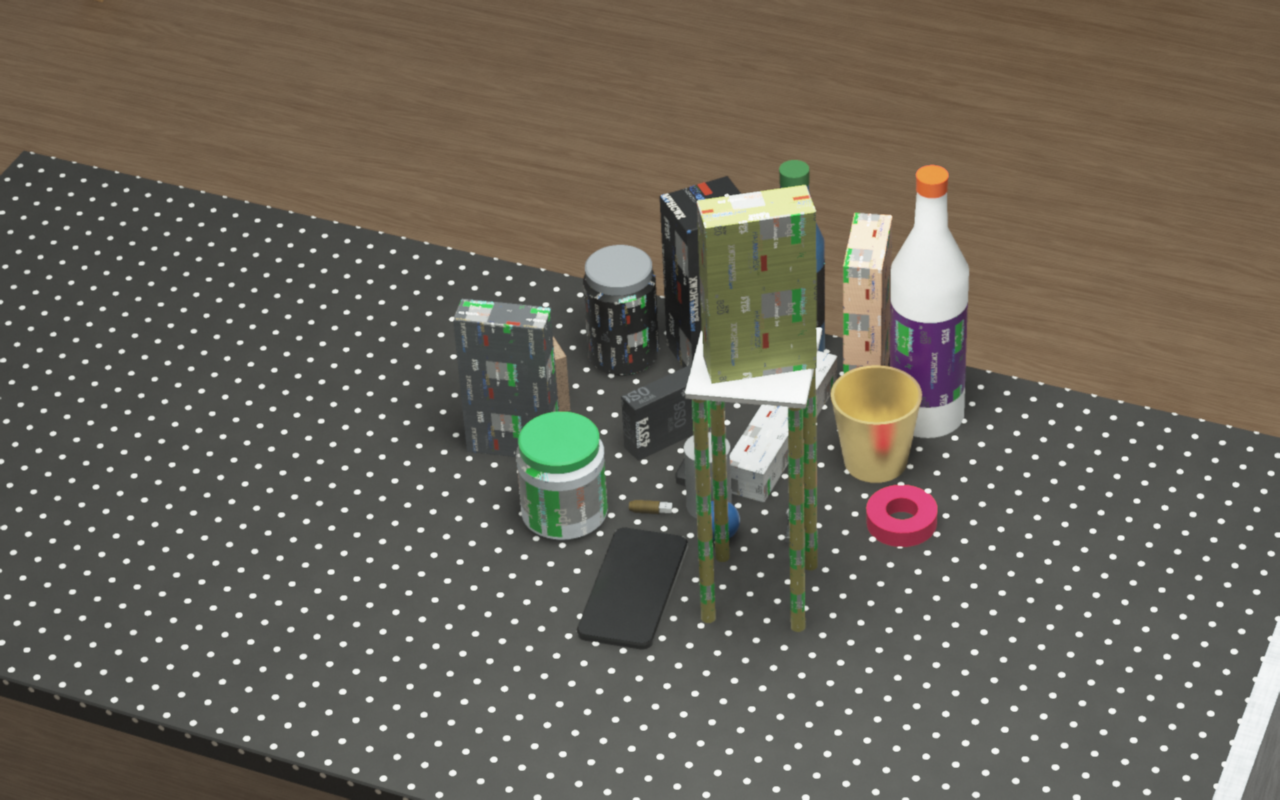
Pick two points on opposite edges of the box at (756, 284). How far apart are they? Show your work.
Physical size ≈ 10.3 cm
Edges: (700, 286), (815, 282)
Apparent size = √((815 - 700)² + (286 - 282)²) = 115 px
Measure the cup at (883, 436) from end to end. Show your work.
Physical size ≈ 11.3 cm
Edges: (870, 366), (892, 478)
Apparent size = √((892 - 870)² + (478 - 366)²) = 114 px
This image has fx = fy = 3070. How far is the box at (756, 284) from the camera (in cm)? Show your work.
Depth = focal length · physical size / apparent size = 3070 · 10.3 / 115 = 275.0 cm
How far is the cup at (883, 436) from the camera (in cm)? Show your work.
Depth = focal length · physical size / apparent size = 3070 · 11.3 / 114 = 304.3 cm
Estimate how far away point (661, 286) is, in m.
4.518
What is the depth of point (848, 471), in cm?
306.1
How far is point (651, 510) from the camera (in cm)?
302.0
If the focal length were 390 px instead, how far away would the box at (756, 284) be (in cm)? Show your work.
Depth = focal length · physical size / apparent size = 390 · 10.3 / 115 = 34.9 cm
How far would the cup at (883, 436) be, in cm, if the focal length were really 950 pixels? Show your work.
Depth = focal length · physical size / apparent size = 950 · 11.3 / 114 = 94.2 cm
